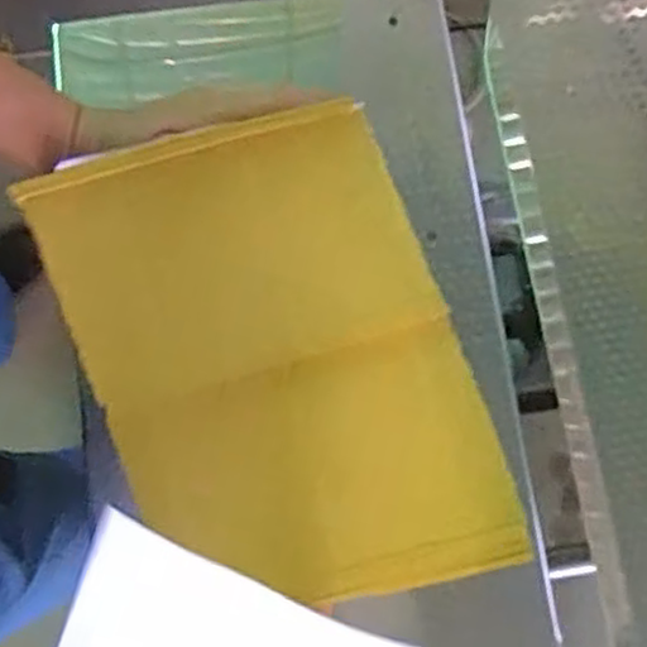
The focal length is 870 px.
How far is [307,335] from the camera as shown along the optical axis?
39.9 centimetres

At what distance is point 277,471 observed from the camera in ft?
1.29

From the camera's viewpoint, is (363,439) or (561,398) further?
(561,398)

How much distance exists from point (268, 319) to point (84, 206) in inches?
3.84

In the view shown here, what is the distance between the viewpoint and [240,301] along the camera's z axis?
1.312 ft

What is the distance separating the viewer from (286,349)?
399 millimetres

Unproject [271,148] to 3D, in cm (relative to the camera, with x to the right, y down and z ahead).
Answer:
(-2.4, -8.1, 39.8)

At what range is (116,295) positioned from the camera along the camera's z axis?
15.59 inches

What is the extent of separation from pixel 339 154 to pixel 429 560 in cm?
18.7

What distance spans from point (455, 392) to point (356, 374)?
46 millimetres

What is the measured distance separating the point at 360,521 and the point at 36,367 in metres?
0.93

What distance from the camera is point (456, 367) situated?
1.323ft

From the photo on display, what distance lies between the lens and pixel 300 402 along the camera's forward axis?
1.304 feet

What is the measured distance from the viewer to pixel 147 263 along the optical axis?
1.303 feet

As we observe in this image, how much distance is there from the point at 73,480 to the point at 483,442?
555 millimetres

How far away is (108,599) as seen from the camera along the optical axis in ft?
0.97

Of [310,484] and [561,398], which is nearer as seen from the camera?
[310,484]

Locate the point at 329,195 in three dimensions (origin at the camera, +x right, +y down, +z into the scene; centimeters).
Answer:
(0.3, -5.9, 40.1)

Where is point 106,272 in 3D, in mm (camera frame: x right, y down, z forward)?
(-98, -23, 395)

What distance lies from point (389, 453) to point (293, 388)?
52 millimetres
